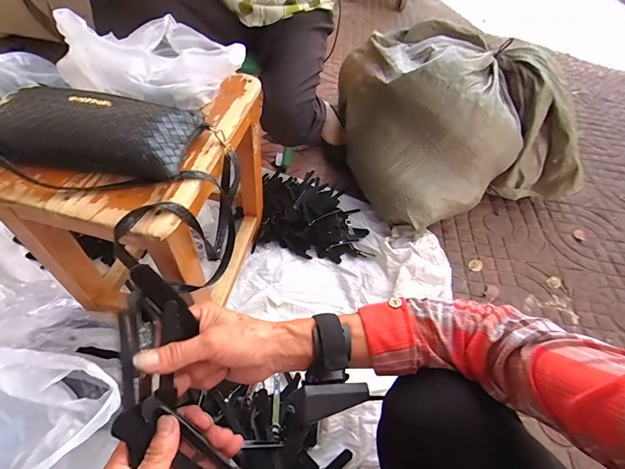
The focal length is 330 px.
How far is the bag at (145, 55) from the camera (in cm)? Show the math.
Edge pixels: (56, 27), (244, 61)
Real size ≈ 26.0 cm
Size in the image = √((244 − 56)² + (61 − 27)²) = 191 px
Depth = focal length × real size ÷ size in the image = 330 × 26.0 ÷ 191 = 44.9 cm
